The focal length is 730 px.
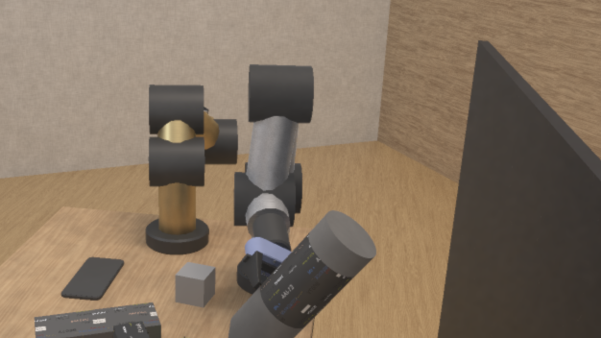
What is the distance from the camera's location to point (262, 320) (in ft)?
3.385

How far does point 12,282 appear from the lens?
1.359 metres

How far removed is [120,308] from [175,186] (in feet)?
1.242

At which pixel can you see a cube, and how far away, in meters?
(195, 284), 1.303 meters

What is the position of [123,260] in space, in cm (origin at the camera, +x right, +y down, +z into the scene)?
(-36.0, 18.6, 145.6)

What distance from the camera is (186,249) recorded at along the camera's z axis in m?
1.508

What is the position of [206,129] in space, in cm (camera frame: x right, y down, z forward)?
(-20.3, -8.6, 156.5)

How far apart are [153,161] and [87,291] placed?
28.9 centimetres

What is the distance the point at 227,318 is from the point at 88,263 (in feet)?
1.107

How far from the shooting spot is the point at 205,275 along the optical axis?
131.5 cm

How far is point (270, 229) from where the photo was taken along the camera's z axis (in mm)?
1158

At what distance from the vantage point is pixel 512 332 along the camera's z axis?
1017 mm

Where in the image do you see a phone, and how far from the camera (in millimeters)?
(92,278), 1375 millimeters

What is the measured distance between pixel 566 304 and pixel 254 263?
45.3 centimetres

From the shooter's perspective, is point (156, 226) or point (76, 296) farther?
point (156, 226)

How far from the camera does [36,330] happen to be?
1.085 metres

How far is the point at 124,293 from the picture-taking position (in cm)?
134.6
